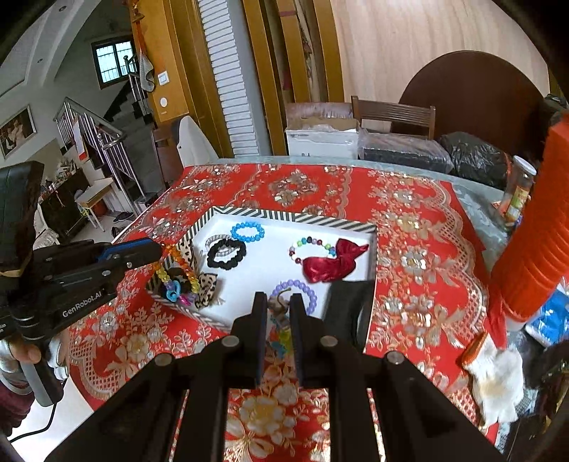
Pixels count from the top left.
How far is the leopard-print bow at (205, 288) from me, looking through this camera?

Maybe 29.8 cm.

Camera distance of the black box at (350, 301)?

The depth is 24.0 cm.

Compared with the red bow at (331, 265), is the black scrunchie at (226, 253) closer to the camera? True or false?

false

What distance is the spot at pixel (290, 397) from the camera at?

About 20.2 cm.

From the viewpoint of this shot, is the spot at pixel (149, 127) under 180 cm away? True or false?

false

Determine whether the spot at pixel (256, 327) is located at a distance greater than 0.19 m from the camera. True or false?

false

